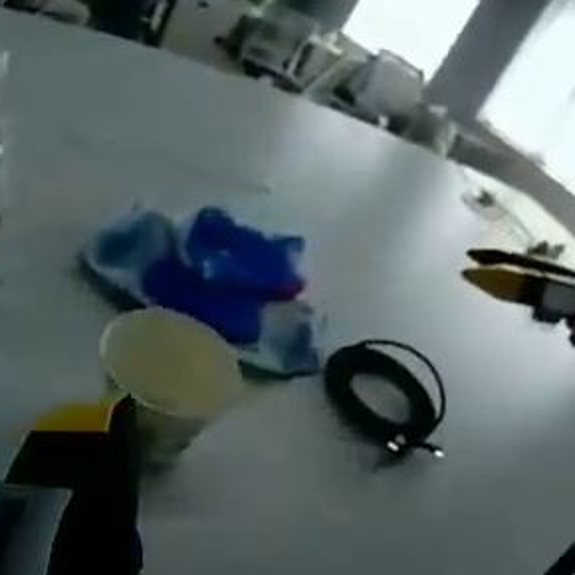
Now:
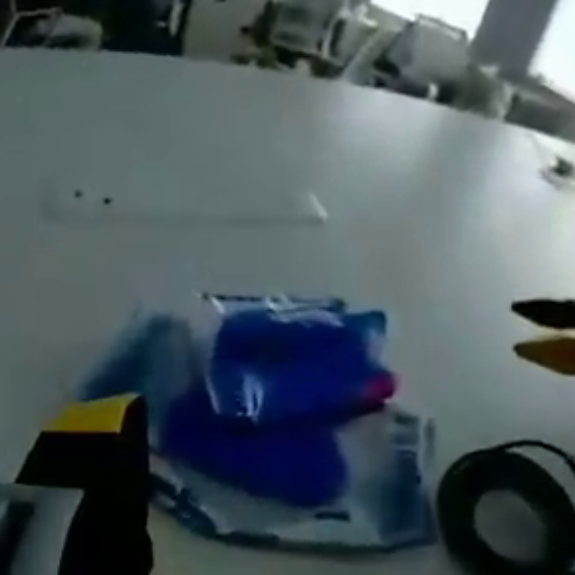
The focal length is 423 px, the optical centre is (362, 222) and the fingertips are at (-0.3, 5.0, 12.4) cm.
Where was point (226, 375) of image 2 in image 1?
[195, 248]
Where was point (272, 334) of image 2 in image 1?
[228, 230]
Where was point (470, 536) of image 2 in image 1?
[348, 393]
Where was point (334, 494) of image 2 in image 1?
[251, 338]
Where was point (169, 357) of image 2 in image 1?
[152, 238]
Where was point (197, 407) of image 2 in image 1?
[169, 266]
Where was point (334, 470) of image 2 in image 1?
[254, 323]
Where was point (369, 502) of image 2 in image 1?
[276, 348]
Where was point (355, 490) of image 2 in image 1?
[266, 339]
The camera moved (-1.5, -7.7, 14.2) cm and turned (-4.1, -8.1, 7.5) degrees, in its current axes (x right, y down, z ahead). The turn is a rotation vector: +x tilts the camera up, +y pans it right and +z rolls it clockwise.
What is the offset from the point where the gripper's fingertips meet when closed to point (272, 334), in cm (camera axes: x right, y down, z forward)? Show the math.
Same point in image 1: (228, 230)
Lens distortion: small
Without the rotation = (228, 230) rotated by (4.1, 8.1, -7.5) degrees = (291, 213)
Parallax in y = 213 - 334 = -121 px
Pixels from centre = 213 - 222 = -9 px
Depth = (focal length * move down - pixels from centre * move ahead) / parallax = (423 * (-7.7) - (-9) * 14.2) / (-121) = (-3257.1 - (-127.8)) / (-121) = -3129.3 / (-121) = 25.9 cm
Right of the camera ~ -5.7 cm
Down from the camera ~ 7.1 cm
From the fingertips = (right, down, depth) - fingertips = (-5.7, 7.1, 25.9) - (-0.3, 5.0, 12.4) = (-5.4, 2.1, 13.5) cm
Between the fingers? no
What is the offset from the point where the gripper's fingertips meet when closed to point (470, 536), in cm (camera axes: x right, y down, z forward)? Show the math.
Same point in image 1: (348, 393)
Lens distortion: too large to triangulate
Depth ~ 19.9 cm
Right of the camera ~ 6.6 cm
Down from the camera ~ 19.2 cm
From the fingertips = (right, down, depth) - fingertips = (6.6, 19.2, 19.9) - (-0.3, 5.0, 12.4) = (6.9, 14.2, 7.5) cm
Between the fingers? no
